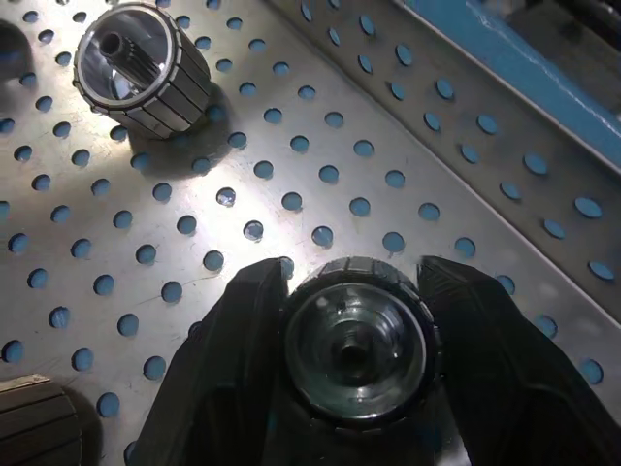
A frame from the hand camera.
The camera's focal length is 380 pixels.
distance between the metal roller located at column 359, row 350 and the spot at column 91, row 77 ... 11.2 cm
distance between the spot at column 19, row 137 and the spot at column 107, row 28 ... 5.6 cm
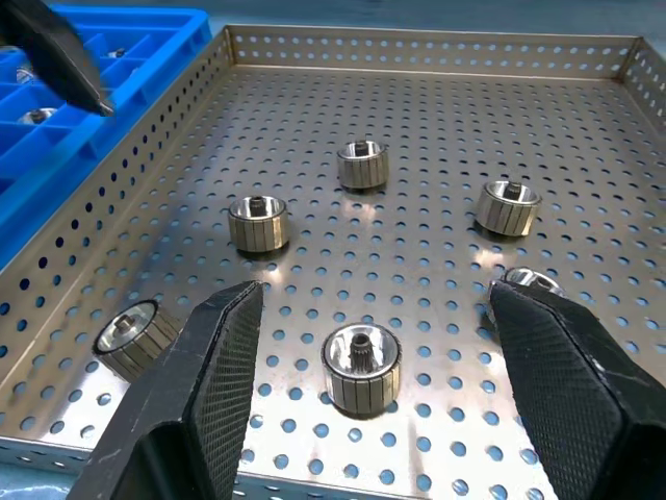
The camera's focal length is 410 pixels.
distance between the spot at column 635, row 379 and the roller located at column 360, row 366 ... 12.7 cm
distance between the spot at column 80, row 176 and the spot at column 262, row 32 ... 25.6 cm
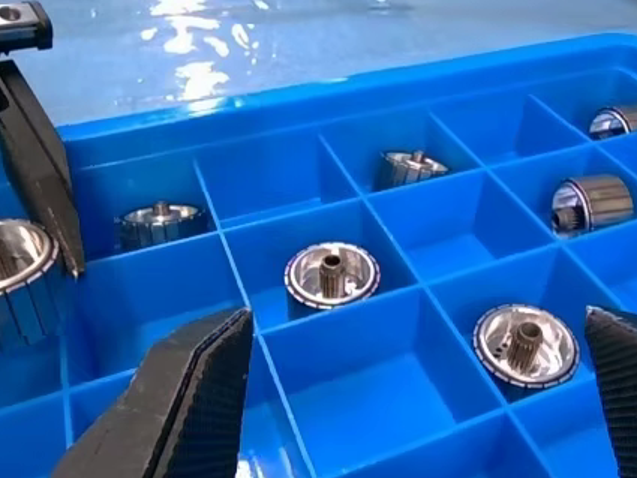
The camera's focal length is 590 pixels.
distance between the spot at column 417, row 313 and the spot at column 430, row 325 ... 0.9 cm
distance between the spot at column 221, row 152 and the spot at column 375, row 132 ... 6.9 cm
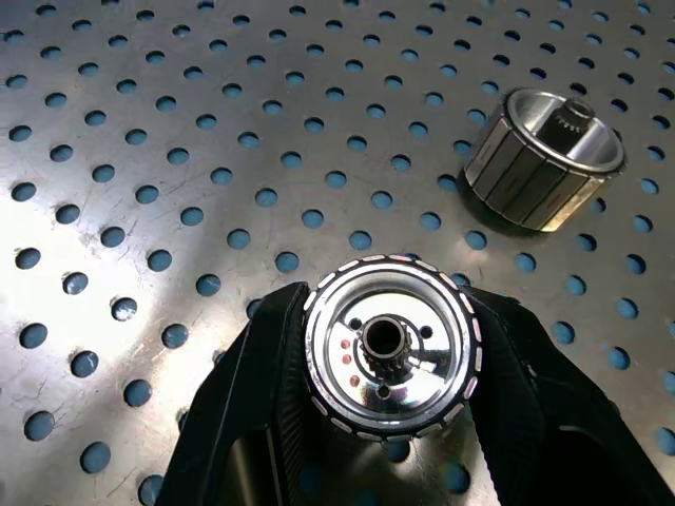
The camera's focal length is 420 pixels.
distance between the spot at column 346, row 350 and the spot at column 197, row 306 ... 4.7 cm
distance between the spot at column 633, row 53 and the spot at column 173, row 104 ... 18.5 cm
